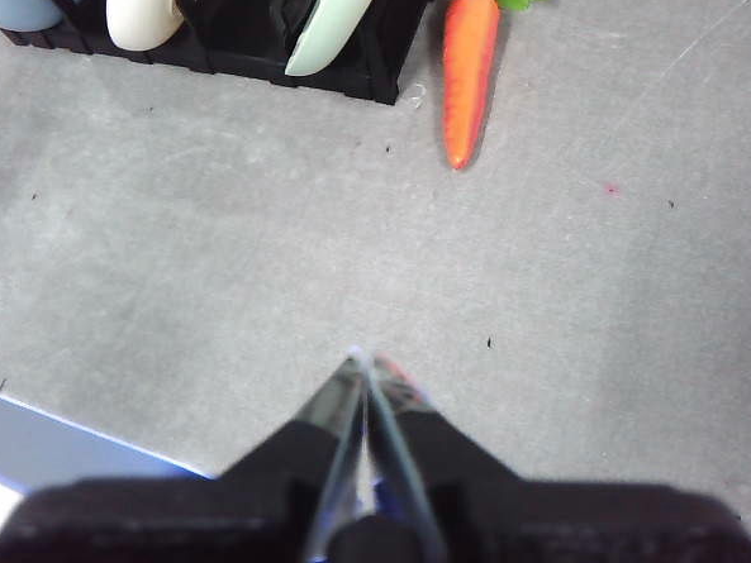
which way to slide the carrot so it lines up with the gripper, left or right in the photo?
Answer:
left
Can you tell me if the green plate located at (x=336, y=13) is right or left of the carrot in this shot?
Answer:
left
